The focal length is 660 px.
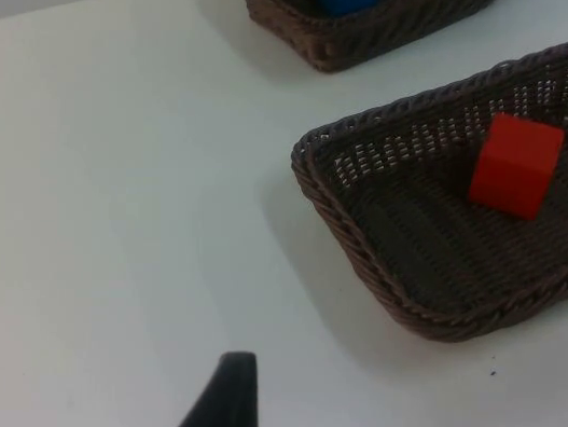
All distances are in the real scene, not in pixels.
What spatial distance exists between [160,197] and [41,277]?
110mm

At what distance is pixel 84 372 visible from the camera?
43.4 centimetres

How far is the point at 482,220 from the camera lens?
49.7cm

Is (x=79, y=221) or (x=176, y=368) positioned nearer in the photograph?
(x=176, y=368)

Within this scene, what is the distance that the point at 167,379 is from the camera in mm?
430

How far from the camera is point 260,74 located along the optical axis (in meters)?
0.64

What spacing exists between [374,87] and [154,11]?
0.26 m

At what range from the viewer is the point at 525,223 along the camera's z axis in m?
0.50

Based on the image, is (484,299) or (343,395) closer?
(343,395)

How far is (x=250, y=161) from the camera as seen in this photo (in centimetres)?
56.0

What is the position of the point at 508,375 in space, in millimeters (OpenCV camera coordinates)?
(143, 104, 430)

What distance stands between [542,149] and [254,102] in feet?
0.84

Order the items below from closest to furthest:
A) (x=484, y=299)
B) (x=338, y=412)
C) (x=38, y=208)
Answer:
(x=338, y=412) → (x=484, y=299) → (x=38, y=208)

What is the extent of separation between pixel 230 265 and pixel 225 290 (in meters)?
0.02

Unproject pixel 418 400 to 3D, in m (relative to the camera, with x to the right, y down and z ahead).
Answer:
(0.084, 0.117, 0.419)

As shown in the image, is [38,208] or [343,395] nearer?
[343,395]

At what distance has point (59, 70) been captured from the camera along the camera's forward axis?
0.65 m

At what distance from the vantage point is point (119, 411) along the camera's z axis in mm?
416

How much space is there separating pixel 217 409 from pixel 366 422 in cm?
33.7

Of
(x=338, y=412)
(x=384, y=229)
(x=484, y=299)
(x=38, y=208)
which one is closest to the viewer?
(x=338, y=412)

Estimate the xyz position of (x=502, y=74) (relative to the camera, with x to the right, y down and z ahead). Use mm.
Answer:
(173, -110, 531)

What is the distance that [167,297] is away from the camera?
0.47 meters

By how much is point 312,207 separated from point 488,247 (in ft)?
0.44
